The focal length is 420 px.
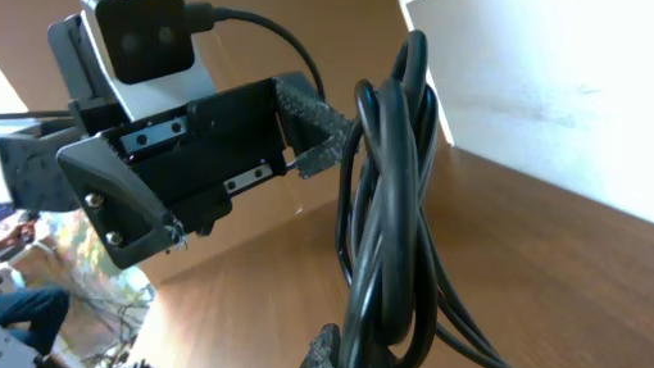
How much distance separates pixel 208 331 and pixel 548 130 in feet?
2.121

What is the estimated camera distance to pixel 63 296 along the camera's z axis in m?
1.730

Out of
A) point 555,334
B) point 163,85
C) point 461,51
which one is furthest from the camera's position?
point 461,51

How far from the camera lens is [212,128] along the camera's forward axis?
247 millimetres

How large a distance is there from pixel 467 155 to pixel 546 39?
41.3 centimetres

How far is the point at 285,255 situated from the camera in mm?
863

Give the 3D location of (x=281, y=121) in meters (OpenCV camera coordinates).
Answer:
(-0.029, -0.040, 0.270)

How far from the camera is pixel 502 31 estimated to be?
63.2 cm

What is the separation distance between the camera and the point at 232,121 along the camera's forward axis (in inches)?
9.99

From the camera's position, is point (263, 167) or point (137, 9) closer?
point (137, 9)

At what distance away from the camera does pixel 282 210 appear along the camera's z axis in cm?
100.9

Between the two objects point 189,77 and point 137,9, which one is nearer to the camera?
point 137,9

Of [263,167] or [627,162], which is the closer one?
[263,167]

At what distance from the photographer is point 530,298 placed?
1.565 ft

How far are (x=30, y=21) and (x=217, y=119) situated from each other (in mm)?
814

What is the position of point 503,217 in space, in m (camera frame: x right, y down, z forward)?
(0.284, 0.054, 0.652)

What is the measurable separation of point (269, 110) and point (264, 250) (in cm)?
69.7

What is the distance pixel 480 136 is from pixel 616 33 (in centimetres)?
41.5

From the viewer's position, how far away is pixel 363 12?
3.044ft

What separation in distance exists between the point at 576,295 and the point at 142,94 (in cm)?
47.3

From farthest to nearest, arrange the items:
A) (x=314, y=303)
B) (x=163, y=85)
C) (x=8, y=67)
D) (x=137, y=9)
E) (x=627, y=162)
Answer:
(x=8, y=67) → (x=314, y=303) → (x=627, y=162) → (x=163, y=85) → (x=137, y=9)

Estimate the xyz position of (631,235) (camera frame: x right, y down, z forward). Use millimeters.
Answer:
(382, 64, 496)

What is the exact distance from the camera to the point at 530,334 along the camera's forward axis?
0.432 metres
